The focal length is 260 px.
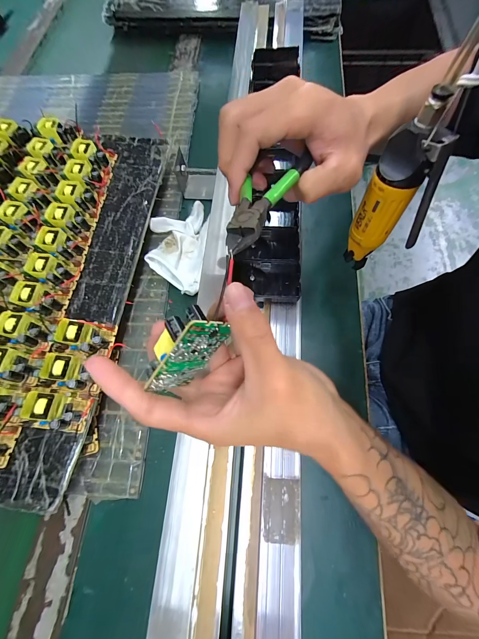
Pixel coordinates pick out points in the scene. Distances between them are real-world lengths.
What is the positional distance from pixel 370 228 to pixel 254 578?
300 mm

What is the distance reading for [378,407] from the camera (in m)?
0.396

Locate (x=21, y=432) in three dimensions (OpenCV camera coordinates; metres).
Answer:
(-0.212, 0.110, 0.254)

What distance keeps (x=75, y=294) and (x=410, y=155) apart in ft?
1.122

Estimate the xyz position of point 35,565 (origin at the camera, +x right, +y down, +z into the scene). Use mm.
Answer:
(-198, 239, 254)

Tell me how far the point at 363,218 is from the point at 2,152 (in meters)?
0.483

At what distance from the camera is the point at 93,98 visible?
48.0cm

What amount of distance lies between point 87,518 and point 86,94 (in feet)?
2.196

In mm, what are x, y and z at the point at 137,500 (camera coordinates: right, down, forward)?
(-103, 184, 265)

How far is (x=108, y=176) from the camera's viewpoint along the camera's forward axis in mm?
362

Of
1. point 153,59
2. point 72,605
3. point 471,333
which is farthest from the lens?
point 153,59

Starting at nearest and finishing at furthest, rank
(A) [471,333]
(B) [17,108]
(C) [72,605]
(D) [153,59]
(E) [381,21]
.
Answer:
(C) [72,605] → (A) [471,333] → (B) [17,108] → (D) [153,59] → (E) [381,21]

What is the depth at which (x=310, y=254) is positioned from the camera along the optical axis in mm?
383

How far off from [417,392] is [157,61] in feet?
2.500

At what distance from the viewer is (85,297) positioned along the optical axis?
305mm

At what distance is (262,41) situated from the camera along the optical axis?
0.518m

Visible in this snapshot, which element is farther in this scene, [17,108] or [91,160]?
[17,108]

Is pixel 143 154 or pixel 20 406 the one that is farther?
pixel 143 154

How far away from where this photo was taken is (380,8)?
3.582 ft

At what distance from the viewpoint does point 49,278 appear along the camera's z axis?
29.5 cm

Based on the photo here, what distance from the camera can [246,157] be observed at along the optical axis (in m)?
0.178
